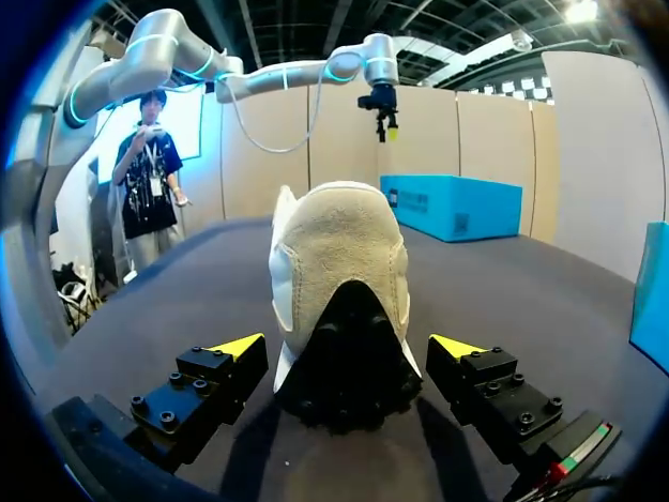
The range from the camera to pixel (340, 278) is 8.5 centimetres.
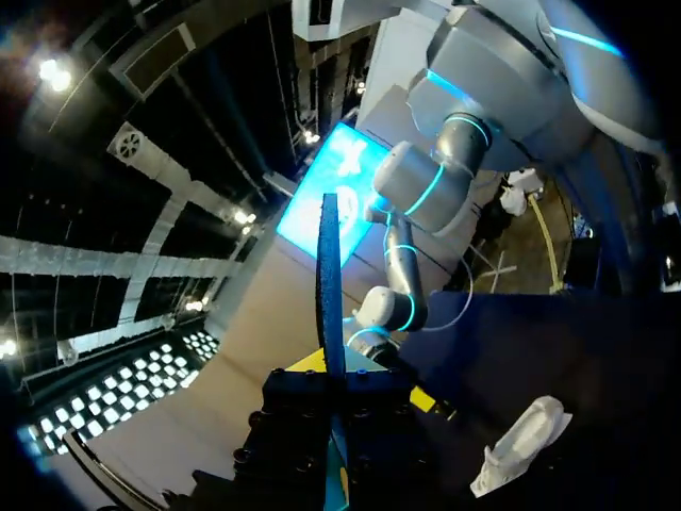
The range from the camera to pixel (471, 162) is 36.5 centimetres.
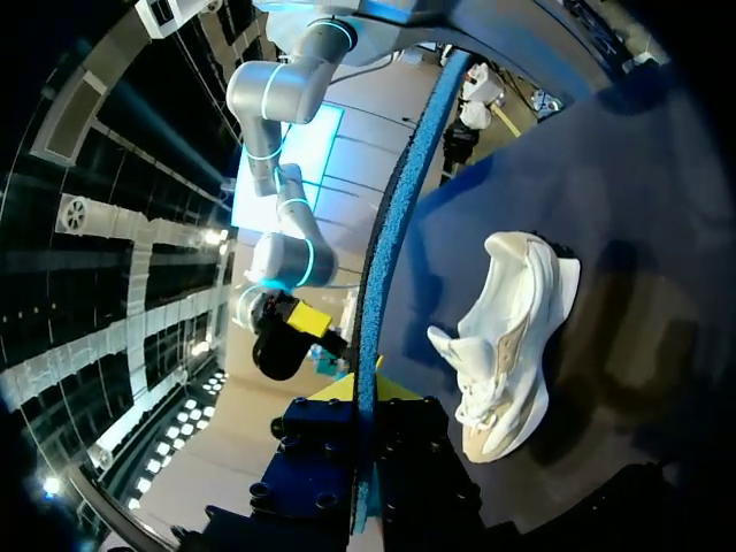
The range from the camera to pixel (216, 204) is 509.1 centimetres.
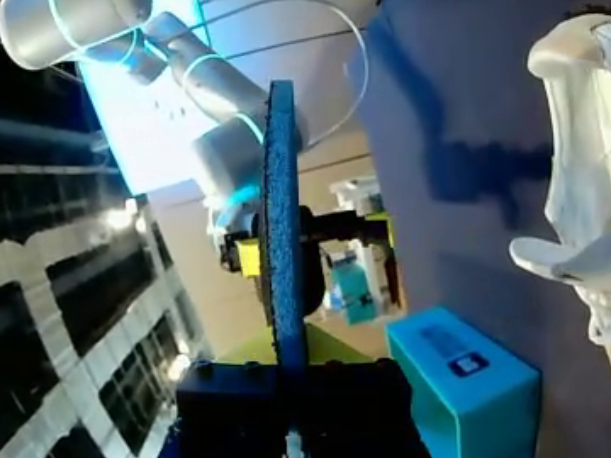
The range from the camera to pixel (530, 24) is 26.4 centimetres.
